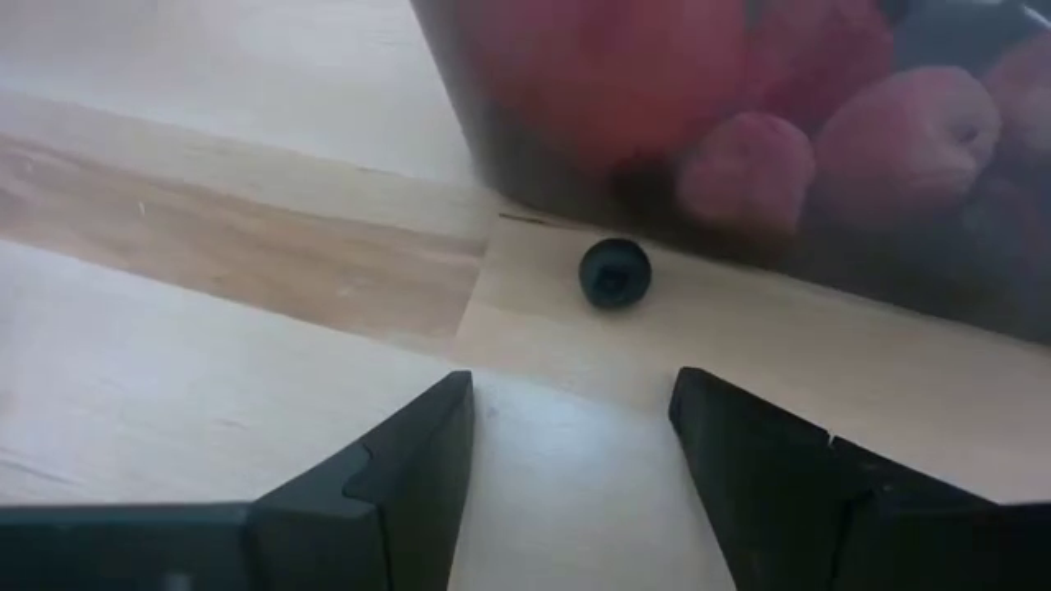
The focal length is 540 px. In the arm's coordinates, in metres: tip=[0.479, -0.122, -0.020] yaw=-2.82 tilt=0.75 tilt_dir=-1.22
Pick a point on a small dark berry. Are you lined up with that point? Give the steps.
Small dark berry: at (613, 270)
Spot straight below the gripper: (578, 387)
Error right in the image ~ 0.008 m
Error up in the image ~ 0.023 m
Image right, in the arm's axes = (cos(yaw), sin(yaw)) = (cos(-2.82), sin(-2.82)) = (-0.949, -0.316)
Image up, in the arm's axes = (-sin(yaw), cos(yaw)) = (0.316, -0.949)
Move = error right * image right + error up * image up = 0.008 * (-0.949, -0.316) + 0.023 * (0.316, -0.949) = (0.000, -0.024) m
Target = tip + move = (0.479, -0.122) + (0.000, -0.024) = (0.479, -0.146) m
Distance to move = sqrt(0.000**2 + (-0.024)**2) = 0.024 m
Lined up (within 0.02 m)? 0.024 >= 0.02, so no
